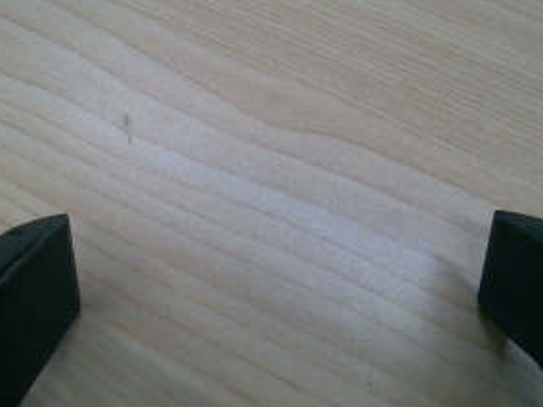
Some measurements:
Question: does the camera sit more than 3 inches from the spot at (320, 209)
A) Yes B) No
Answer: A) Yes

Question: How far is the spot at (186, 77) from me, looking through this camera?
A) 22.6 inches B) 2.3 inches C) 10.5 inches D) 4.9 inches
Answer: D) 4.9 inches

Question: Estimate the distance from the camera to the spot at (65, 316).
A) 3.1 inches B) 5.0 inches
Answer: A) 3.1 inches

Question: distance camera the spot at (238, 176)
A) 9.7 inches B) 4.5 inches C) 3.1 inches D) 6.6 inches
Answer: B) 4.5 inches

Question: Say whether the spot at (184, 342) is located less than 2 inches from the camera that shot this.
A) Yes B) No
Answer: B) No

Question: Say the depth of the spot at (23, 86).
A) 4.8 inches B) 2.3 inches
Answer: A) 4.8 inches

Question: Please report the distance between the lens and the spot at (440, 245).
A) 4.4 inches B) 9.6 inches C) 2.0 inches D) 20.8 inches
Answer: A) 4.4 inches

